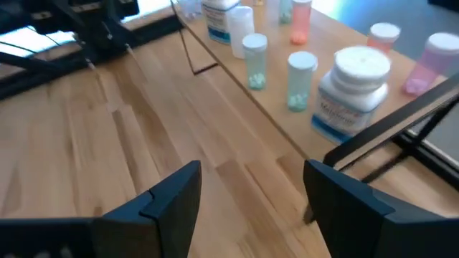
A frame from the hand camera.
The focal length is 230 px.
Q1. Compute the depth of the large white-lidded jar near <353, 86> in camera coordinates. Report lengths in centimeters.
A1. about 17.2 centimeters

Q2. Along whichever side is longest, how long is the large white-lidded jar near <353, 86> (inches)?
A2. about 3.4 inches

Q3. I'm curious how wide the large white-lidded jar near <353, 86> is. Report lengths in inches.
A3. about 1.9 inches

